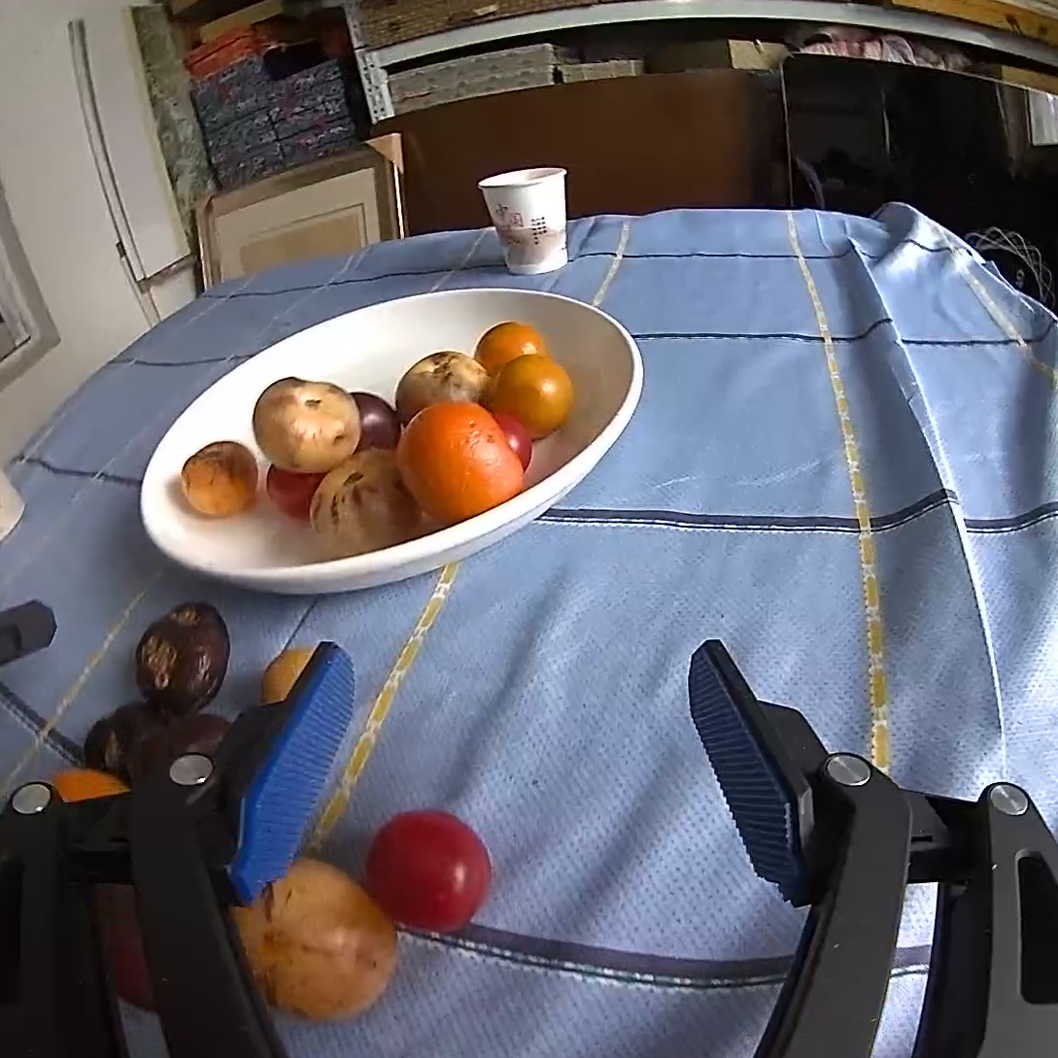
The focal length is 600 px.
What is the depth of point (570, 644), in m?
0.197
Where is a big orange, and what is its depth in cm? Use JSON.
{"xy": [458, 463], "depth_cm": 19.6}
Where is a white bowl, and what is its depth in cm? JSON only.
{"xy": [365, 350], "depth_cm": 37.7}
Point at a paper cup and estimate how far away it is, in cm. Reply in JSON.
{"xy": [528, 209], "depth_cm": 44.9}
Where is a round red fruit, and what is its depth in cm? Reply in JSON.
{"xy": [430, 871], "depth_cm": 12.0}
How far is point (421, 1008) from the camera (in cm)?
11.0
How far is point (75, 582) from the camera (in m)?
0.270
